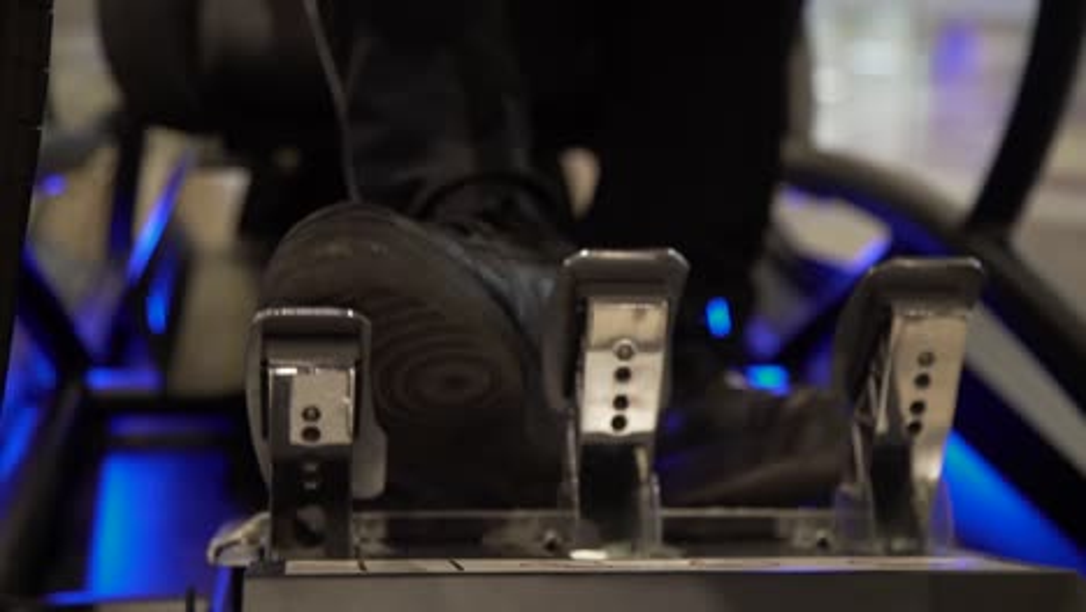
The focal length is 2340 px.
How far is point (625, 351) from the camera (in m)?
1.200
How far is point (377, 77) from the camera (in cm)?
135.0
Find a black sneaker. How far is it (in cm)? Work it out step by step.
Location: (444, 337)
Edges: (388, 209), (516, 504)
Span in pixels = sqrt((516 - 388)**2 + (504 - 209)**2) = 322 px
True span ~ 16.8 cm
Depth = focal length * true span / span in pixels = 2340 * 16.8 / 322 = 122.1 cm
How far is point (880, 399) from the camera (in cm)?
125.7
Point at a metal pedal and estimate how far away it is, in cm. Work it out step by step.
Location: (613, 379)
Edges: (616, 251), (616, 534)
Span in pixels = 534 - 251 = 283 px
True span ~ 14.6 cm
Depth = focal length * true span / span in pixels = 2340 * 14.6 / 283 = 120.7 cm
